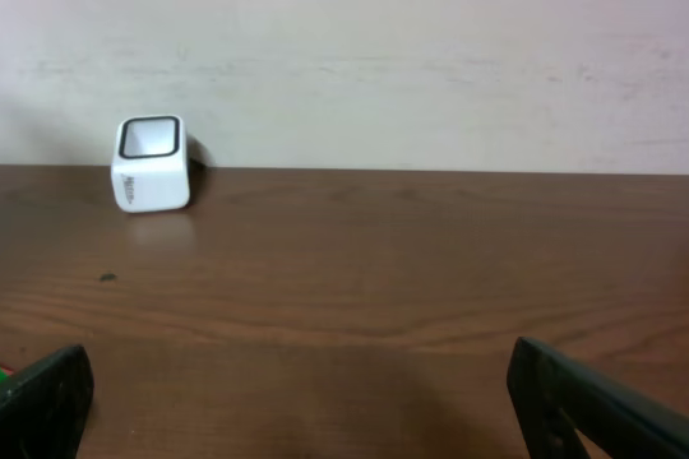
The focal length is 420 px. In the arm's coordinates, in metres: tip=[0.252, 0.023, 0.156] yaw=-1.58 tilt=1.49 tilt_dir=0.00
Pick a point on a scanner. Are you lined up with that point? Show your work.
Scanner: pixel (151, 162)
Where the gripper would land if lowered straight down: below the image
Error right in the image ≈ -0.175 m
Error up in the image ≈ 0.393 m
Image right, in the arm's axes = (cos(yaw), sin(yaw)) = (cos(-1.58), sin(-1.58)) = (-0.009, -1.000)
Image up, in the arm's axes = (-sin(yaw), cos(yaw)) = (1.000, -0.009)
Move = error right · image right + error up · image up = -0.175 · (-0.009, -1.000) + 0.393 · (1.000, -0.009) = (0.395, 0.171) m
Target = tip + move = (0.252, 0.023) + (0.395, 0.171) = (0.647, 0.194) m
Length of the move = √(0.395² + 0.171²) = 0.430 m
Lined up (within 0.02 m)? 0.430 ≥ 0.02, so no
